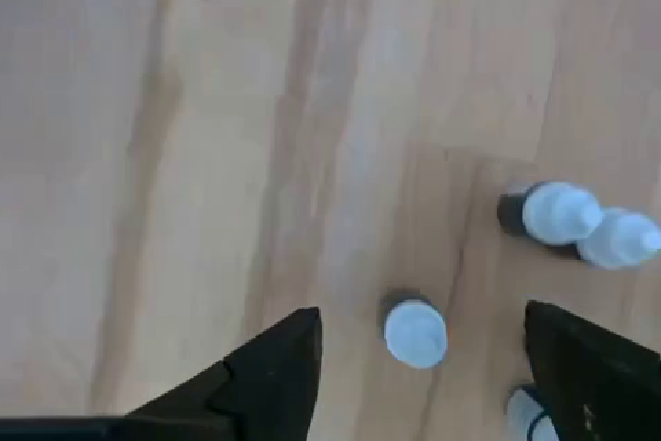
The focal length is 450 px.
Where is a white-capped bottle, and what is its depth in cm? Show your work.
Location: (628, 239)
Opposite edges: (600, 266), (645, 216)
Size in the image = √((645 − 600)² + (266 − 216)²) = 67 px
Actual size ≈ 1.8 cm
Distance = focal length × actual size / size in the image = 450 × 1.8 / 67 = 12.1 cm
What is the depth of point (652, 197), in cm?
16.4
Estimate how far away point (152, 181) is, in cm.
15.4
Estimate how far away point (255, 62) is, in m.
0.154
